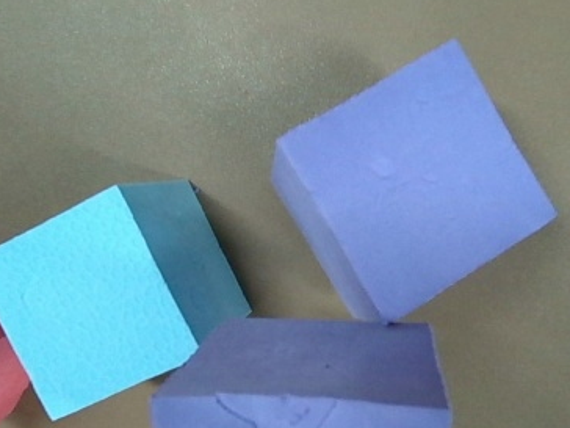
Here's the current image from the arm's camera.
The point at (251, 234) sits 24.9 centimeters from the camera.
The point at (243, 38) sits 24.3 centimeters from the camera.
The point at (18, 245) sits 20.2 centimeters from the camera.
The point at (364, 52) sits 23.5 centimeters from the camera.
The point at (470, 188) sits 16.8 centimeters from the camera.
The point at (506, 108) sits 22.6 centimeters from the camera.
